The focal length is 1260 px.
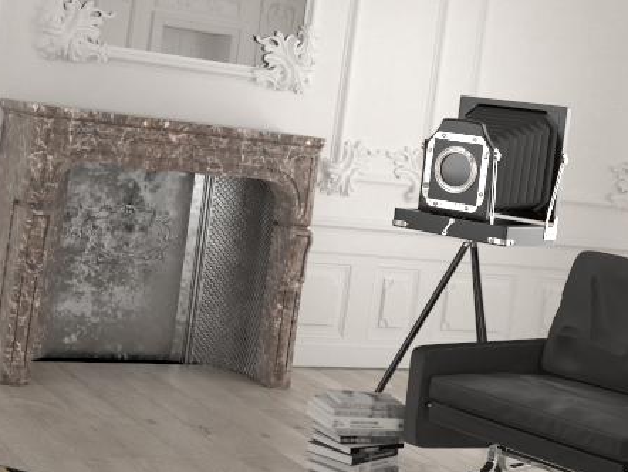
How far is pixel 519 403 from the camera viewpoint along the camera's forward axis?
14.0 ft

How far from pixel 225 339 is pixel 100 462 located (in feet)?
6.32

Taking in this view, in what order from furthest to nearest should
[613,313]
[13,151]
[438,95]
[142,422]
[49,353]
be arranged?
[438,95], [49,353], [13,151], [142,422], [613,313]

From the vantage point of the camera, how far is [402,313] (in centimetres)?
716

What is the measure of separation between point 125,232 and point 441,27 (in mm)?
2133

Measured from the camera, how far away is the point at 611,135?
781cm

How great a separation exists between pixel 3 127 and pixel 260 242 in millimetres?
1432

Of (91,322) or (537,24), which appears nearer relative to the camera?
(91,322)

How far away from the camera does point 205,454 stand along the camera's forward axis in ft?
16.3

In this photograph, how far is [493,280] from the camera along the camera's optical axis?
295 inches

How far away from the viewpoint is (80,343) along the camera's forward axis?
20.7 ft

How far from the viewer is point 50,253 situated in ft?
20.1

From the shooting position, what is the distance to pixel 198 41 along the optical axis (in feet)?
20.6

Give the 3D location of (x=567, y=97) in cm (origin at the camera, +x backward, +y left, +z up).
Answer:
(-759, -152, 83)

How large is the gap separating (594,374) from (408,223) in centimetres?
95

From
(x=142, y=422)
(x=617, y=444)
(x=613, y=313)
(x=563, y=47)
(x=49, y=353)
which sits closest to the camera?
(x=617, y=444)

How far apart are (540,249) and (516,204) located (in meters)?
2.42

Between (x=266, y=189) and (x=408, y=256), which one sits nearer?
(x=266, y=189)

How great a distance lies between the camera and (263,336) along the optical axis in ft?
20.8

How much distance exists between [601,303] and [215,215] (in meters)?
2.29

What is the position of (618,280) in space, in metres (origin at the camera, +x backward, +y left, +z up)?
(-4.93, -1.16, -0.16)

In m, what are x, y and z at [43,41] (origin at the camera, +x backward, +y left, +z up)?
(-5.85, 1.29, 0.92)

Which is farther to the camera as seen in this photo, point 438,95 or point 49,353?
point 438,95
